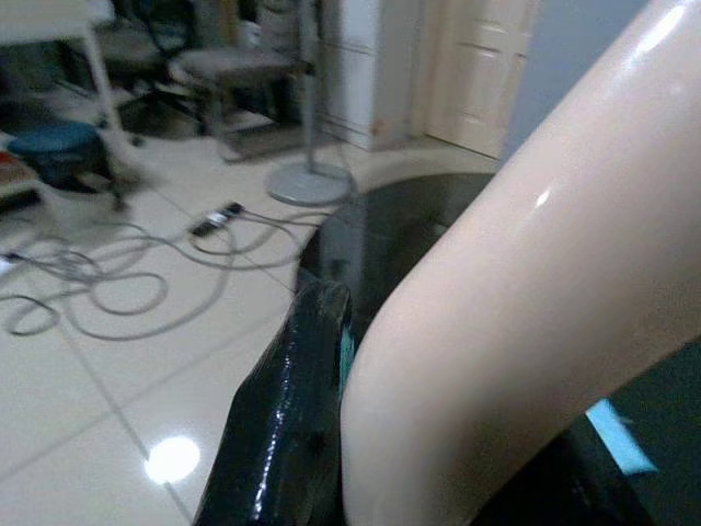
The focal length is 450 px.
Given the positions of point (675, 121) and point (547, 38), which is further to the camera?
point (547, 38)

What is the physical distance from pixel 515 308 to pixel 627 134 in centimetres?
2.9

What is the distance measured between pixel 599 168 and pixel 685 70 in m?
0.015

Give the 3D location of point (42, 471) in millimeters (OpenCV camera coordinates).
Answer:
(-569, 392, 823)

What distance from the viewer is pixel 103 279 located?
1.213 m

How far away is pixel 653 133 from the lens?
0.058m

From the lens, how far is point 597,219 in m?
0.062

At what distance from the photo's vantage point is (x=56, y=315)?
1.105 m

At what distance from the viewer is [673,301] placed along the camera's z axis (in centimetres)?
6.1

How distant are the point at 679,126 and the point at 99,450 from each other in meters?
1.028

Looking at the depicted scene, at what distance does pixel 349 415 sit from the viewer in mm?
64

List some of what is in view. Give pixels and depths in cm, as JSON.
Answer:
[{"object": "cream dustpan handle", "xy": [526, 284], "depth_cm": 6.9}]

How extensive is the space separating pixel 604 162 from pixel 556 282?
0.71 inches

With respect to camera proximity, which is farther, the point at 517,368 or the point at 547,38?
the point at 547,38

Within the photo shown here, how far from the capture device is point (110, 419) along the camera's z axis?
899 mm

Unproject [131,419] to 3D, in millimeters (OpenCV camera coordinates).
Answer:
(-443, 324, 901)

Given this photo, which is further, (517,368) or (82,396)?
(82,396)

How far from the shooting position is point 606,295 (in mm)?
65
